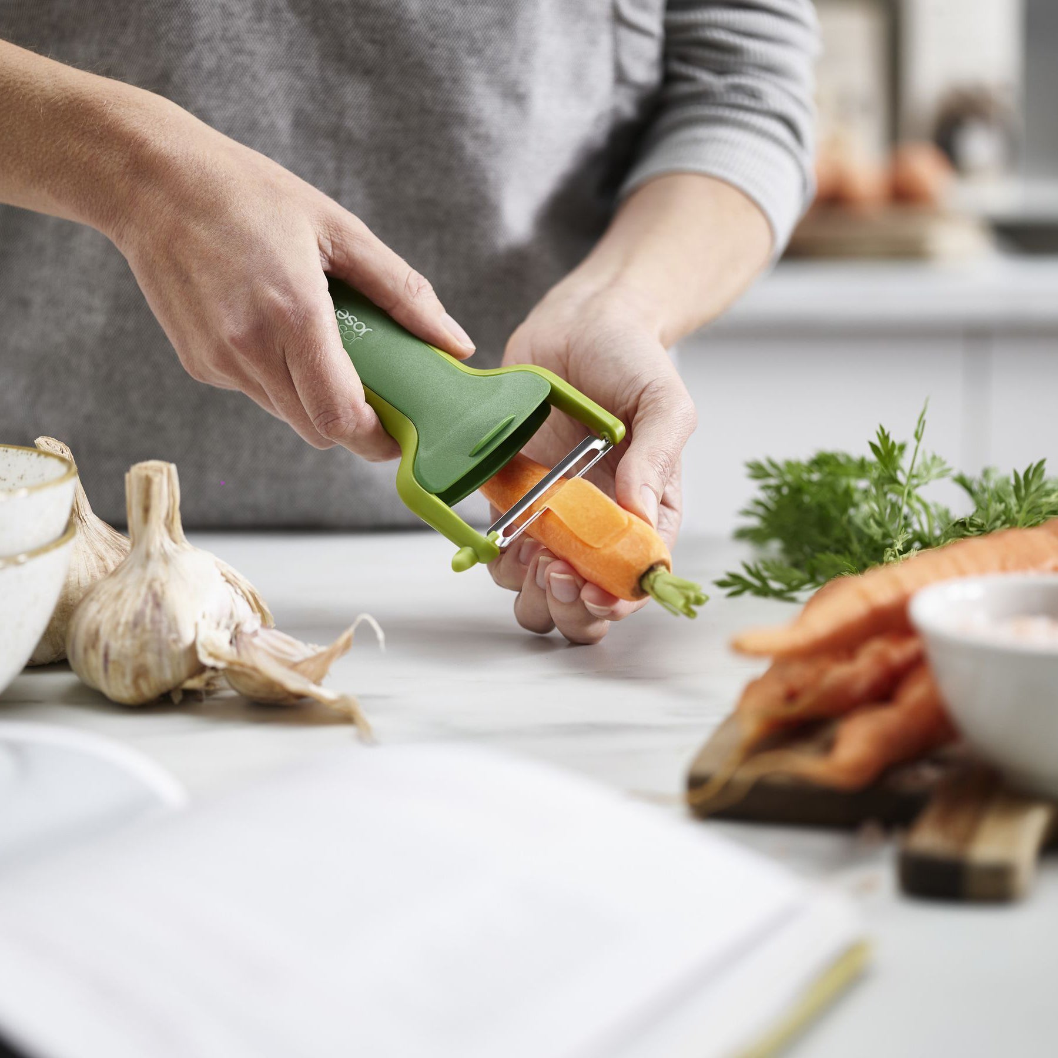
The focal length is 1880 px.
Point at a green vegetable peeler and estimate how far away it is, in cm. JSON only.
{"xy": [459, 422], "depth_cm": 71.0}
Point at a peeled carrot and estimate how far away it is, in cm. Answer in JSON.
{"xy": [596, 538], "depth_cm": 70.7}
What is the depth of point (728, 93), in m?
0.971
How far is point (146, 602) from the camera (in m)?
0.647
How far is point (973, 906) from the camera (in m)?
0.521
